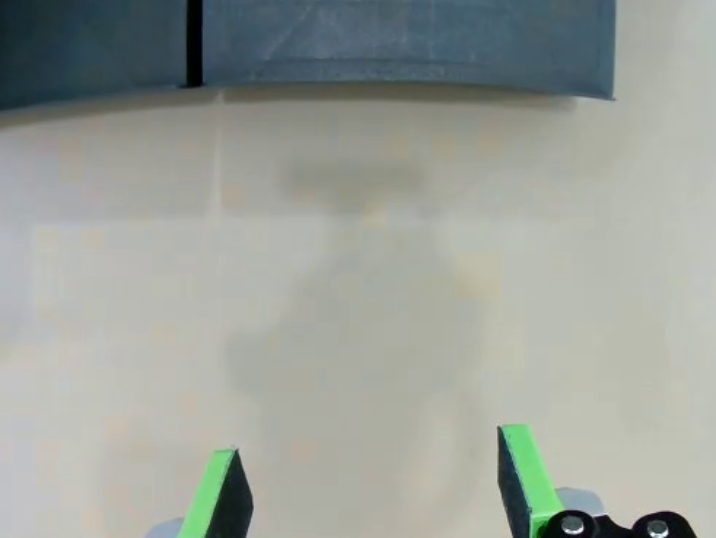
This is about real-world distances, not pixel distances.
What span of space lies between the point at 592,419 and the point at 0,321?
42.6cm

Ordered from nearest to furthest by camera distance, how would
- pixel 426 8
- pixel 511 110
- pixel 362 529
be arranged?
pixel 426 8 → pixel 511 110 → pixel 362 529

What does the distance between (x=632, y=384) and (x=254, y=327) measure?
0.26 m

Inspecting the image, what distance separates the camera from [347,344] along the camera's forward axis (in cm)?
32.3

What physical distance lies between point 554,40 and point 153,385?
0.32 meters

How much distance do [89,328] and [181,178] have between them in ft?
0.39

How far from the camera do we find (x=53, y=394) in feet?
1.07

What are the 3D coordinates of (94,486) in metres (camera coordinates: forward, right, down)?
(0.333, -0.195, 0.156)

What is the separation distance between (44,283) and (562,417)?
364 mm

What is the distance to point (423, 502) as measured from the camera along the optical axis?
33.2 centimetres

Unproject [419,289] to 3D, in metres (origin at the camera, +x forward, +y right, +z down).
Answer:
(0.321, 0.037, 0.012)

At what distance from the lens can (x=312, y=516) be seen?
0.33 m

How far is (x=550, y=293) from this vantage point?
0.32 meters

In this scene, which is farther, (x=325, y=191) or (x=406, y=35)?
(x=325, y=191)

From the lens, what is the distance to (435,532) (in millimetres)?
334

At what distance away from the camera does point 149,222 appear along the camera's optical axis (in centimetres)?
31.8

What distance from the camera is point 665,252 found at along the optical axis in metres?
0.32

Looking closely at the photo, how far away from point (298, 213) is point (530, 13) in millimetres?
175

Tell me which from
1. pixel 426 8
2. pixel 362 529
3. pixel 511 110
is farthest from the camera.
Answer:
pixel 362 529

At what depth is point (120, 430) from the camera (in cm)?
32.9

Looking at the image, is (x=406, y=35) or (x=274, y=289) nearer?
(x=406, y=35)

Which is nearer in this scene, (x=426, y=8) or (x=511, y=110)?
(x=426, y=8)

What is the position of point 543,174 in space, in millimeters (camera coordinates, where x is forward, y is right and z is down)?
(314, 115, -60)
